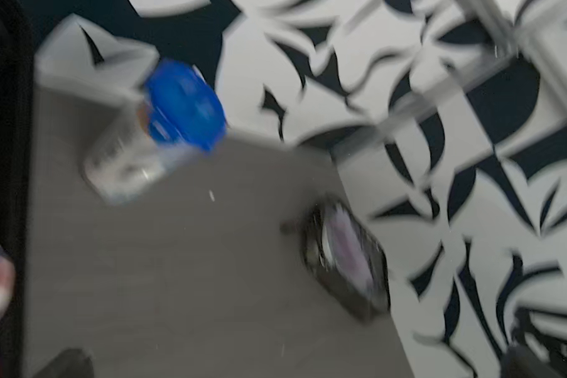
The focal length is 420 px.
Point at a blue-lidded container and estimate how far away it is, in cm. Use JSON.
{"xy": [171, 128], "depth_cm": 38.4}
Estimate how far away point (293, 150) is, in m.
0.85
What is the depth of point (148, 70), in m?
0.57
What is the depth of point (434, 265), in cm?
83.8
